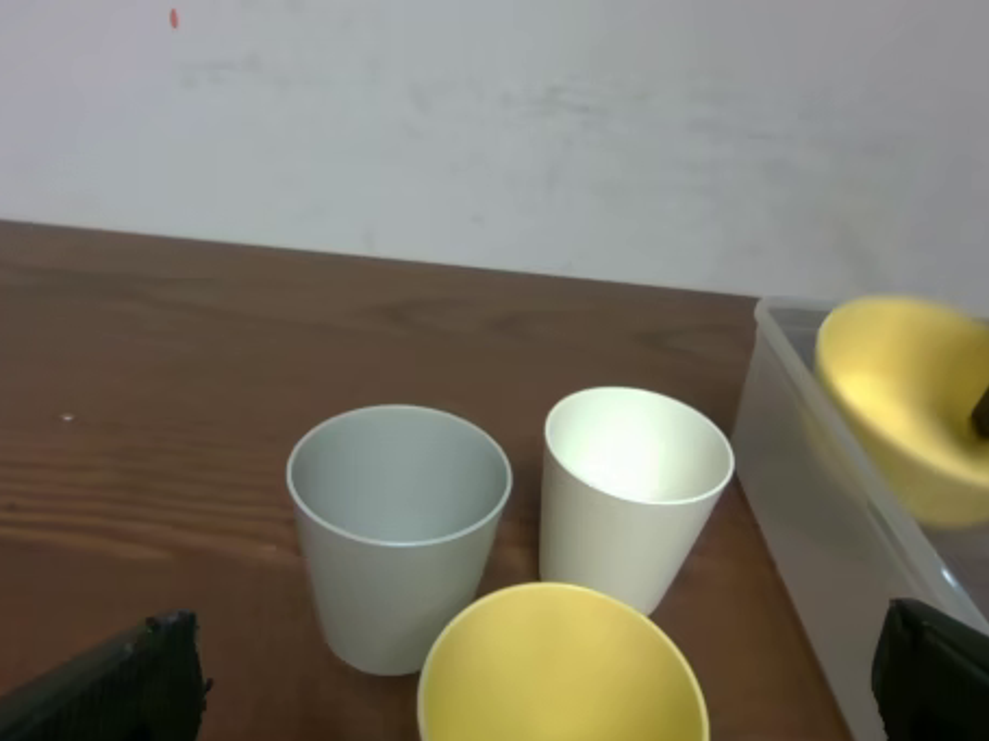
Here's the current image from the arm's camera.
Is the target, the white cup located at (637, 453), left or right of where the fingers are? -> right
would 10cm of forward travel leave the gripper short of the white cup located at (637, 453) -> Yes.
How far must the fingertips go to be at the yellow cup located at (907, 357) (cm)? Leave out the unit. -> 34.6
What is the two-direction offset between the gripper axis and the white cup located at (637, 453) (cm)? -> right 5.1, then down 9.4
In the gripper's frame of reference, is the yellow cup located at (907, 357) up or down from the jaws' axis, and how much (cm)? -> down 7.4
